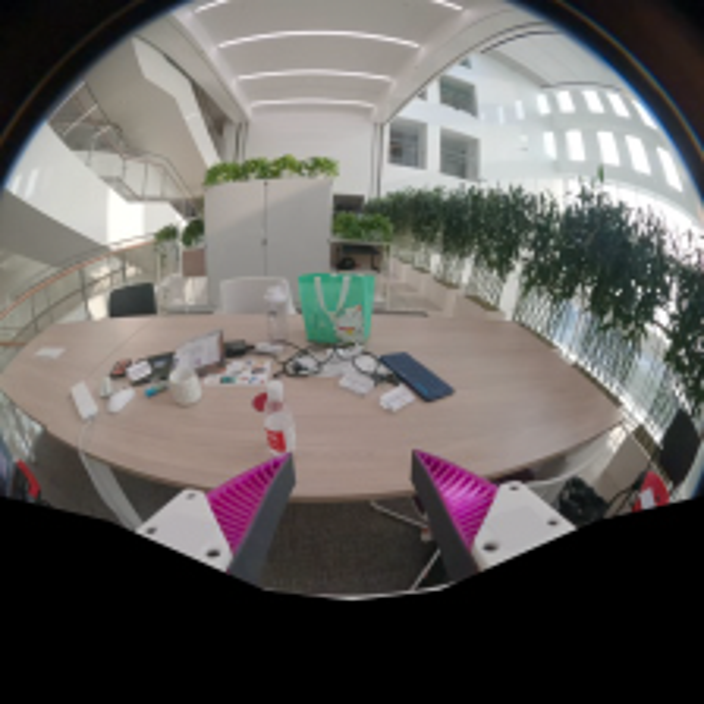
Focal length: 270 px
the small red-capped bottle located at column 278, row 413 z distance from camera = 492 millimetres
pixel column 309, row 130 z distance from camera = 5119 millimetres
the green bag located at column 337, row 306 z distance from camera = 954 millimetres
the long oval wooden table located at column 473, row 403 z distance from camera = 742 millimetres
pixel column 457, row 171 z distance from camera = 5269 millimetres
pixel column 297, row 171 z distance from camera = 2597 millimetres
